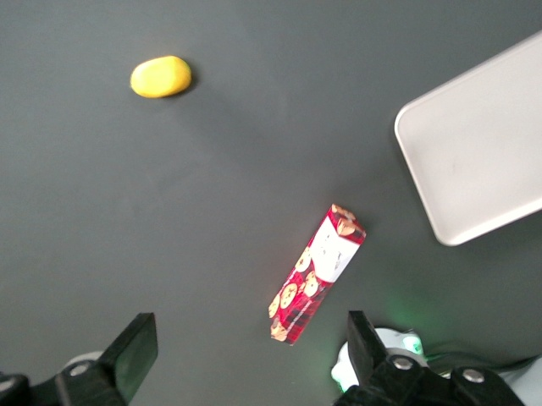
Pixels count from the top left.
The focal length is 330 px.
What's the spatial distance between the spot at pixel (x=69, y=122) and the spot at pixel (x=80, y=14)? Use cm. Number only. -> 15.1
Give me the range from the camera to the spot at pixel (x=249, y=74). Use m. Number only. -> 0.480
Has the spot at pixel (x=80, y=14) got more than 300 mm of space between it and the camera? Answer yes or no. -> Yes.
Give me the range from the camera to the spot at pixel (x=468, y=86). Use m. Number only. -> 0.492
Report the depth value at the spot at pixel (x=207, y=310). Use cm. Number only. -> 63.5
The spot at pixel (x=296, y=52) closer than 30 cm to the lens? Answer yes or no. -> No.
